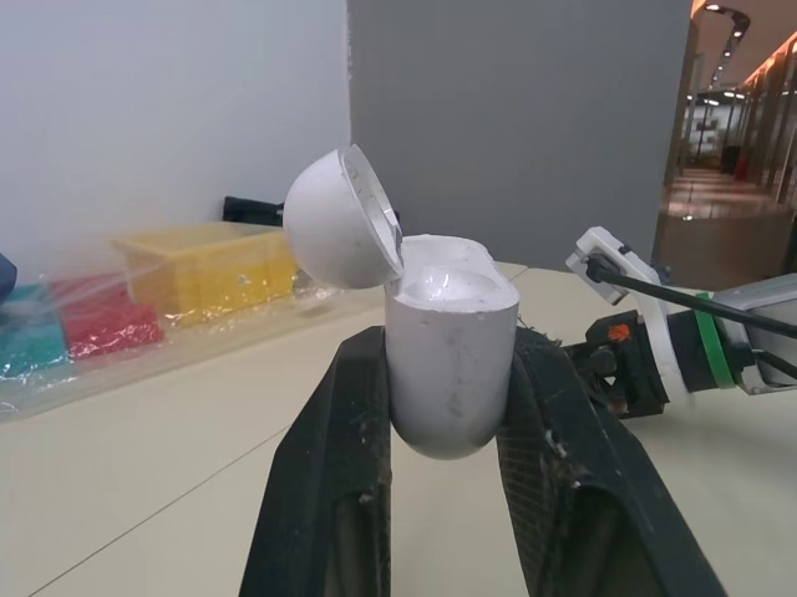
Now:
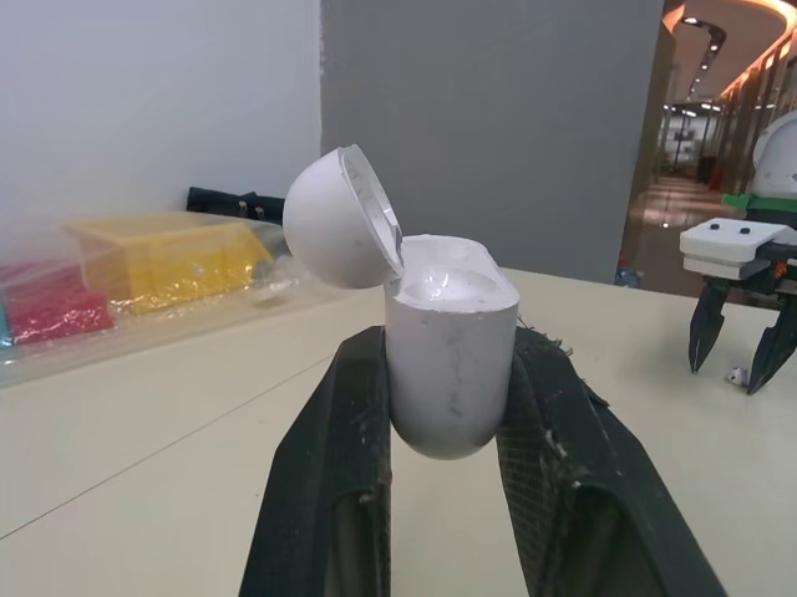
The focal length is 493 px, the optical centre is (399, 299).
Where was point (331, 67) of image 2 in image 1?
[358, 73]
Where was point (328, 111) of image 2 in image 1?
[355, 116]
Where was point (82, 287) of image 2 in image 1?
[133, 303]
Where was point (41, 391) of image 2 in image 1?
[108, 406]
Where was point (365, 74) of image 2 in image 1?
[392, 78]
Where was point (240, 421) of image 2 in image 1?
hidden
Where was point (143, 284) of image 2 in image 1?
[194, 297]
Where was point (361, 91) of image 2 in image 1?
[388, 95]
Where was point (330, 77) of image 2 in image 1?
[357, 83]
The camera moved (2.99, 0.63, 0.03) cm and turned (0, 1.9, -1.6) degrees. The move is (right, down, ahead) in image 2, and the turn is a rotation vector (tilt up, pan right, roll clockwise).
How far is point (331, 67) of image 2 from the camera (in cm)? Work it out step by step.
Match in image 1: (358, 73)
Lens distortion: small
With the camera's turn undone = (358, 73) rotated by (0, -1.9, 1.6) degrees = (348, 71)
Parallax in x = 348 − 331 = 17 px
Pixels from centre = 348 − 399 = -51 px
Depth = (focal length × move right − pixels from centre × move ahead) / parallax = (493 × 2.99 − (-51) × 0.03) / 17 = (1474.07 − (-1.53)) / 17 = 1475.6 / 17 = 86.8 cm
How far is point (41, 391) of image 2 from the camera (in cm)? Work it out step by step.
Match in image 1: (108, 406)
Lens distortion: small
With the camera's turn undone = (108, 406) rotated by (0, -1.9, 1.6) degrees = (83, 400)
Parallax in x = 83 − 41 = 42 px
Pixels from centre = 83 − 399 = -316 px
Depth = (focal length × move right − pixels from centre × move ahead) / parallax = (493 × 2.99 − (-316) × 0.03) / 42 = (1474.07 − (-9.48)) / 42 = 1483.55 / 42 = 35.3 cm
